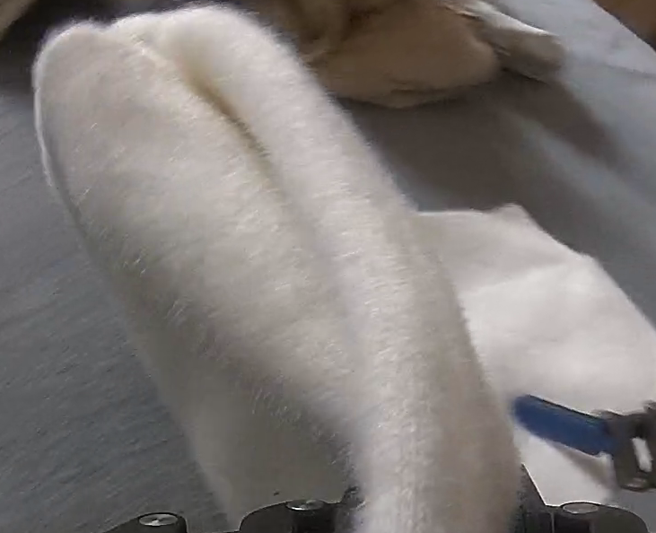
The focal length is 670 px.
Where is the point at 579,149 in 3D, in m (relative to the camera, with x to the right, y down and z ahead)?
(0.234, -0.114, 0.598)

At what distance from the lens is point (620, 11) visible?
5.386 feet

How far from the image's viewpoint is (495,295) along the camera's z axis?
0.39 meters

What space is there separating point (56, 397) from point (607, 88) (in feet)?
2.28

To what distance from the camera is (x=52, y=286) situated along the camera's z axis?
321 millimetres

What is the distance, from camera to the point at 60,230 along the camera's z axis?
0.35m

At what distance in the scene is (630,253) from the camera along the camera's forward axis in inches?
20.01

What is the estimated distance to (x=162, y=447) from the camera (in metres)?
0.28

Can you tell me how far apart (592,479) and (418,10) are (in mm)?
386

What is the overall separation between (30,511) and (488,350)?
248 mm

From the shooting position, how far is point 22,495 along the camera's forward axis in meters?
0.25

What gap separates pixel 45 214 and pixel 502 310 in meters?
0.27

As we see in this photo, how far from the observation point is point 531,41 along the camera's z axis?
576 millimetres

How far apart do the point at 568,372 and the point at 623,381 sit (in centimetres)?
3.8

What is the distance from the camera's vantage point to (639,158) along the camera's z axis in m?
0.64

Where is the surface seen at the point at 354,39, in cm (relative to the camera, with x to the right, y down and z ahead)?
(1.7, -17.7, 50.2)

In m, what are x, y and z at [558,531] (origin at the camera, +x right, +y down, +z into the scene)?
(0.035, 0.041, 0.093)
